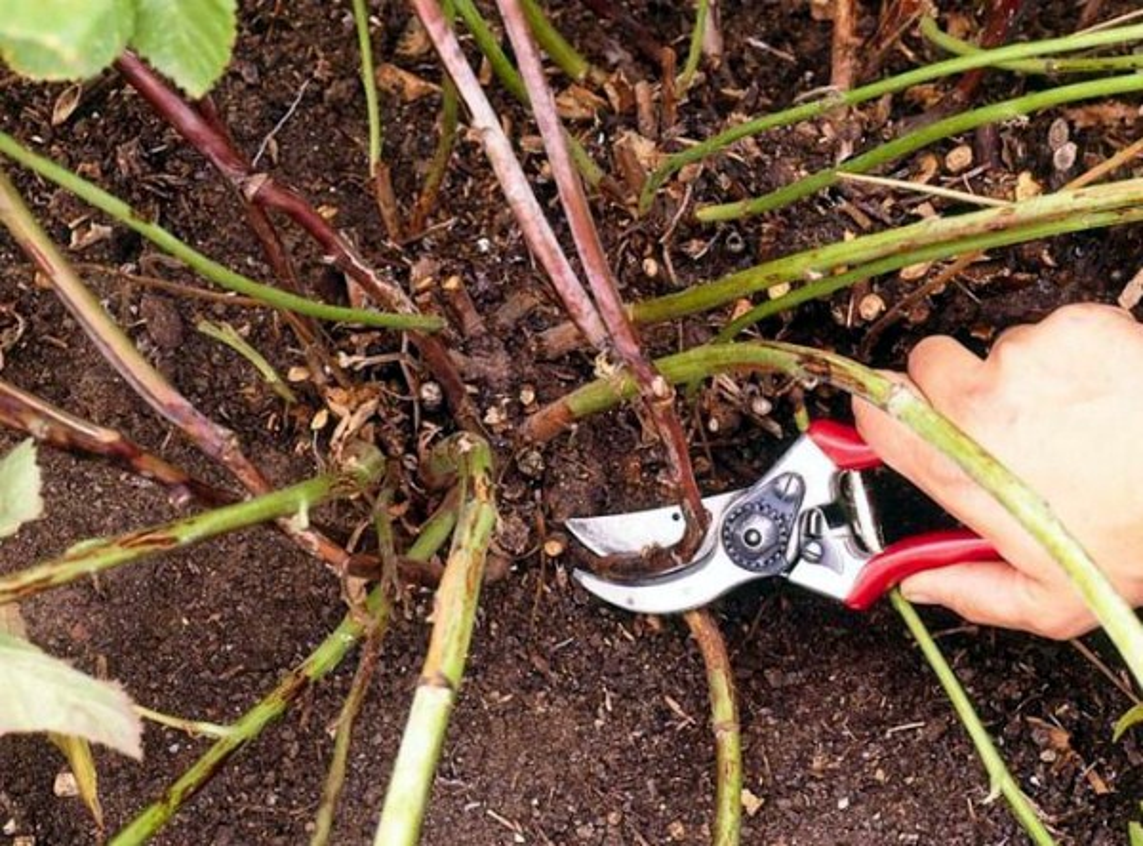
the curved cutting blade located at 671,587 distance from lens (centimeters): 82.6
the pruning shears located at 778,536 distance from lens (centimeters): 81.7
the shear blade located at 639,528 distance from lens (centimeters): 84.1
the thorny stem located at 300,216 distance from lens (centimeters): 75.9
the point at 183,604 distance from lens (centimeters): 87.5
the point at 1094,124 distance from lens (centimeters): 88.6
